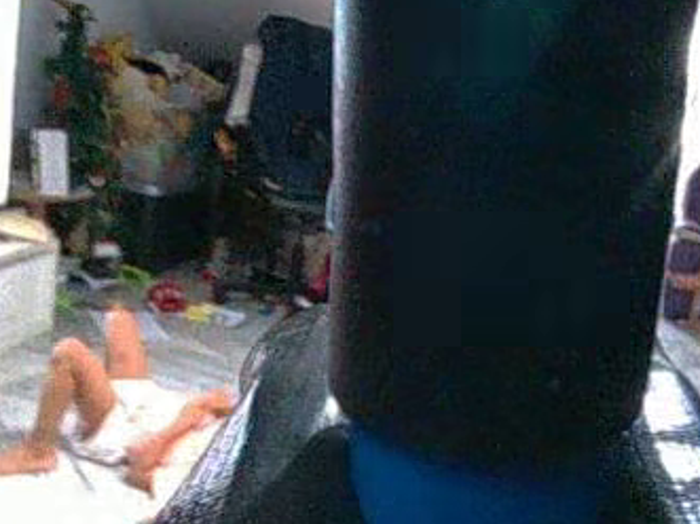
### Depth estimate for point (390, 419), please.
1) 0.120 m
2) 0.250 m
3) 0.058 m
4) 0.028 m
3

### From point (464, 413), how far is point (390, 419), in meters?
0.006 m.

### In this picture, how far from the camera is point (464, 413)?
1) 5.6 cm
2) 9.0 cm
1

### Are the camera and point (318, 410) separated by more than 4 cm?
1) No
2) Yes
2

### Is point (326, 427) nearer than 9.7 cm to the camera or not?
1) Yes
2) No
1

